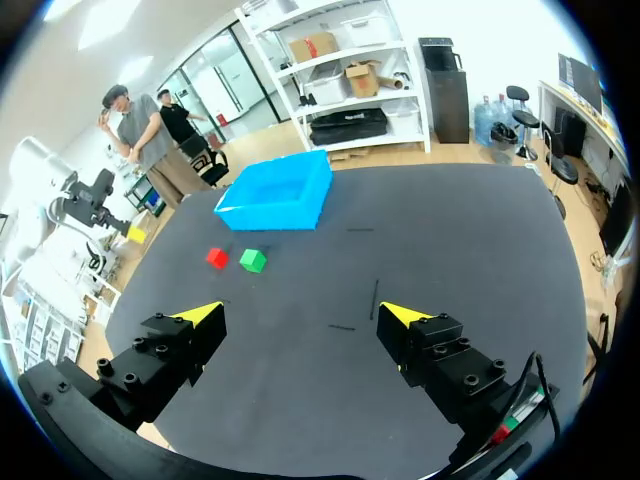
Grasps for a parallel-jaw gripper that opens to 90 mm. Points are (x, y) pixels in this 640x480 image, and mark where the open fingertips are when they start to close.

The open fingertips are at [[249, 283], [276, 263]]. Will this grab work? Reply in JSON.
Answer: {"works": false, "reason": "misses"}

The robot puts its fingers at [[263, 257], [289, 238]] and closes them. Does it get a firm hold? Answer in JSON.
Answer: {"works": false, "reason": "finger_hits_object"}

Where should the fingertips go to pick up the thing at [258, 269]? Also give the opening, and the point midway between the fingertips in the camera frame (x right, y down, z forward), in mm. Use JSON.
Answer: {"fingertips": [[243, 273], [268, 253]], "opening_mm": 59, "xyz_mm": [-96, 55, 377]}

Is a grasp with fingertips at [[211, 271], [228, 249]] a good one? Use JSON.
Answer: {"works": true}

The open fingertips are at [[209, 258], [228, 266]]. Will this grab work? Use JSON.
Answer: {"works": true}

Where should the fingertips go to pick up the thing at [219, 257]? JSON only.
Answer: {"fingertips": [[211, 270], [228, 250]]}

